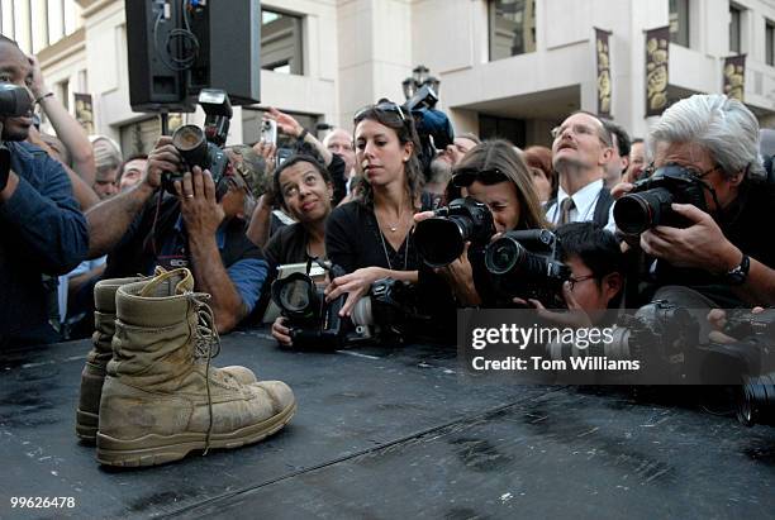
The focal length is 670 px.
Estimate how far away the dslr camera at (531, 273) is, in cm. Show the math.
Edge pixels: (485, 268), (567, 268)
Physical size ~ 21.3 cm
Size in pixels = 567 - 485 = 82 px
Depth = focal length * physical size / size in pixels = 670 * 21.3 / 82 = 174.0 cm
